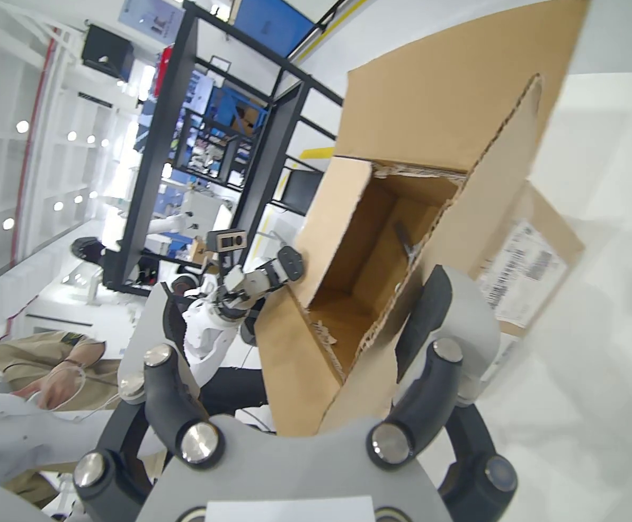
Depth of point <512, 272> from the viewer, in centimetres? Answer in a sentence. Point <512, 272> lies at roughly 20.9 cm from the camera.
Distance of point <138, 383> from the lens, in centimetres? Answer in a sentence. Point <138, 383> has a depth from the camera of 7.7 cm.
Identify whichever of point <515, 382> and point <435, 369> lies farther from the camera. Answer in a sentence. Checking point <515, 382> against point <435, 369>, the farther from the camera turns out to be point <515, 382>.
Point <548, 156> and point <563, 358>: which is further from the camera? Answer in a sentence. Of point <548, 156> and point <563, 358>, the more remote from the camera is point <548, 156>.
how far between point <138, 383> and point <515, 382>
Use centimetres. Answer in a sentence. Point <515, 382> lies at a distance from point <138, 383> of about 35.3 cm.
Quick one: depth of point <189, 29>, in centimetres? Answer in a sentence. The scene depth at point <189, 29> is 57.2 cm.
Please estimate how far point <189, 29> lies from point <563, 358>. Use centimetres. Answer in a sentence. Going straight from point <189, 29> to point <563, 358> covers 92.7 cm.
Next, the distance between point <548, 156> and point <512, 272>. Use centimetres. Answer in a sentence. The distance from point <548, 156> to point <512, 272> is 20.1 cm.
